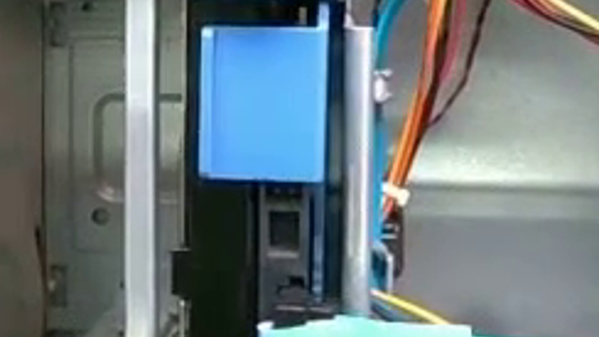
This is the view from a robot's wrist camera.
check: width of the blue block < 2 in? Return a boolean. True
How far is the blue block from where the picture was taken? Measure in inches. A rough figure will do. Digits only. 6
